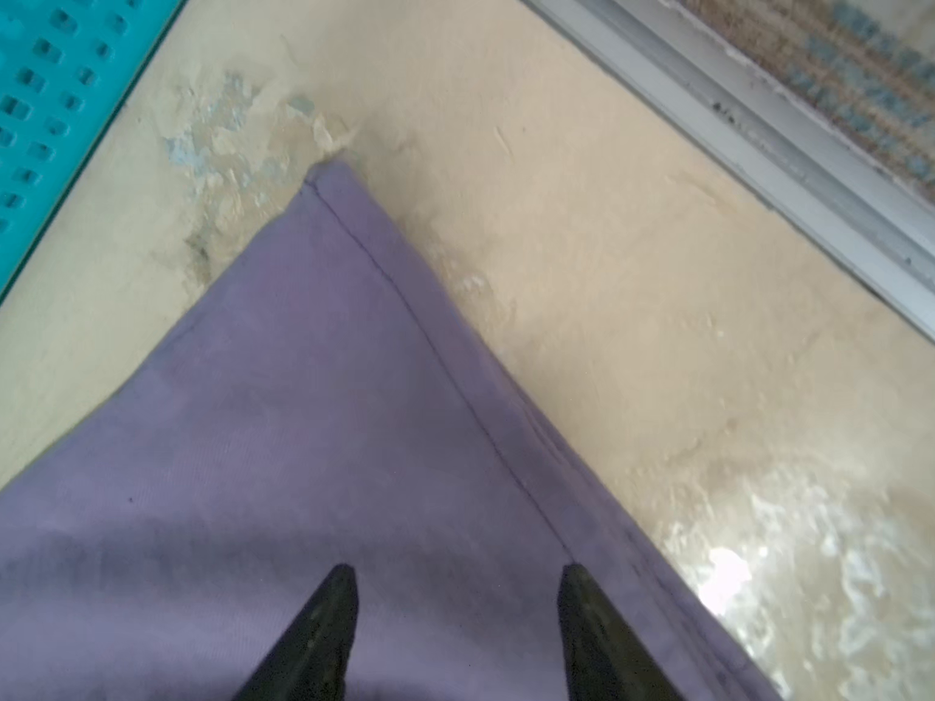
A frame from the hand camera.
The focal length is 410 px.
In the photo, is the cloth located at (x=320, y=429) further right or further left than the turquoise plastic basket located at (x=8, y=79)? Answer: right
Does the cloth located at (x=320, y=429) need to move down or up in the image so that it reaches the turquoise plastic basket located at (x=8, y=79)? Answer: up
